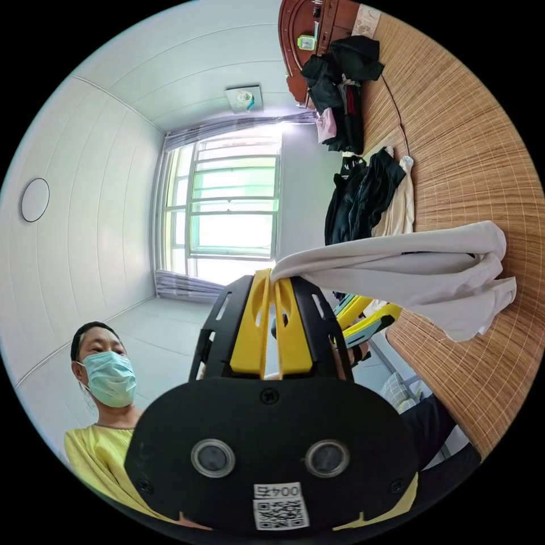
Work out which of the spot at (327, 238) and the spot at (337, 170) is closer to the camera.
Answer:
The spot at (327, 238).
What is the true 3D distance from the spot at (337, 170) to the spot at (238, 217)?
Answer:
Approximately 4.7 feet.
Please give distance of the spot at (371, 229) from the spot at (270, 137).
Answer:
Approximately 6.8 feet.
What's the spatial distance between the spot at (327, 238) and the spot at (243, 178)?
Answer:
Approximately 4.9 feet.
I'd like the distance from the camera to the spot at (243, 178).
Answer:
Approximately 6.2 feet.
